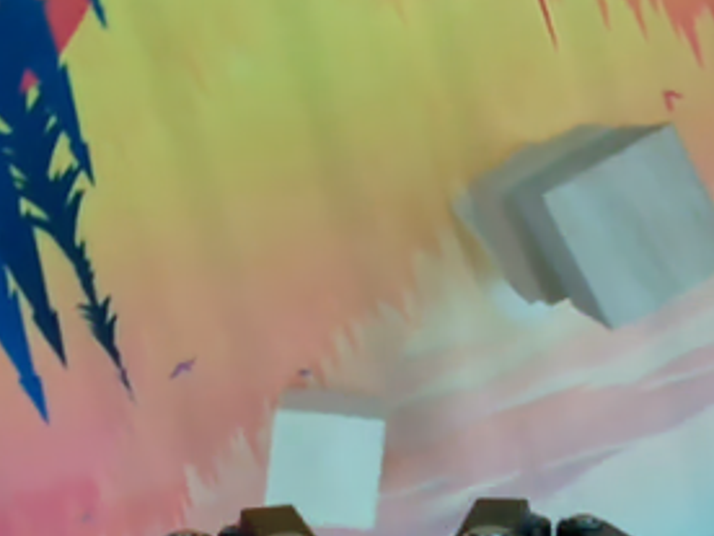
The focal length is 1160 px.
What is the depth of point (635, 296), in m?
0.227
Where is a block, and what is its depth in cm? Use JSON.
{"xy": [329, 423], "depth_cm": 31.3}
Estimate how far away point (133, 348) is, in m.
0.337
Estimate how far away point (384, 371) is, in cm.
34.4
